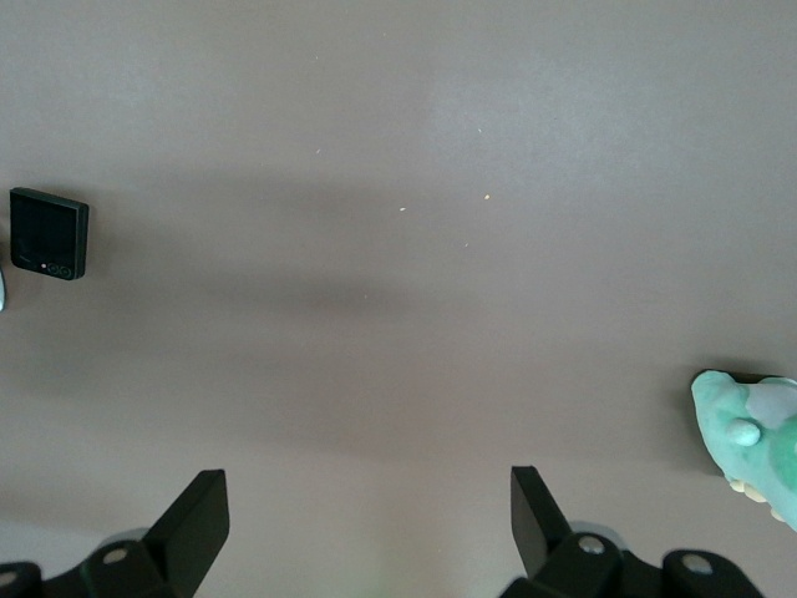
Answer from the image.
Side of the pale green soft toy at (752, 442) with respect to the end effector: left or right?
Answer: To center on the pale green soft toy at (752, 442), the arm must translate right.
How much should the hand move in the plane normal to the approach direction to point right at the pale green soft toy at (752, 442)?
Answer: To line the gripper up with the pale green soft toy at (752, 442) in its own frame, it should move 0.319 metres right and 0.093 metres down.
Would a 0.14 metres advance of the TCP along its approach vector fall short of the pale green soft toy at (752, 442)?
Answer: yes
